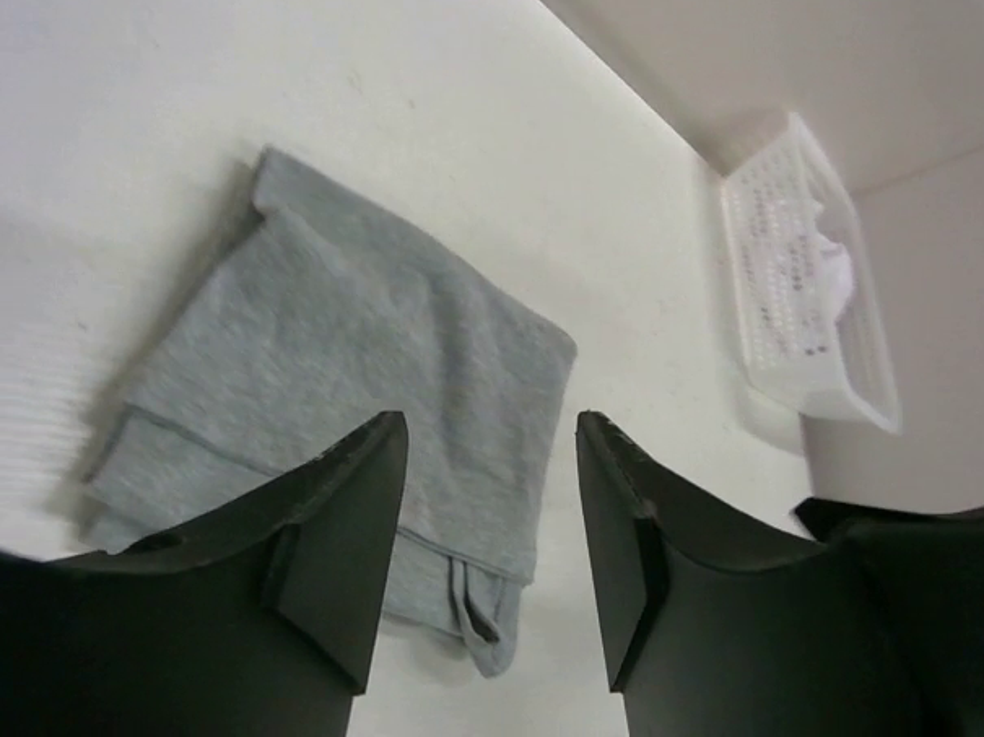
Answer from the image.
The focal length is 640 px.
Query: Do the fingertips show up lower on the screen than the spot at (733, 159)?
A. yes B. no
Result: A
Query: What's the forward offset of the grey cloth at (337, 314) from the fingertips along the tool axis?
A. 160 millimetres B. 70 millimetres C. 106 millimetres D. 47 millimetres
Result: C
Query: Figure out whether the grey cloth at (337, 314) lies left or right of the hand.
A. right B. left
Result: B
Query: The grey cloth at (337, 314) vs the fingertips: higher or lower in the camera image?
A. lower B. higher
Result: B
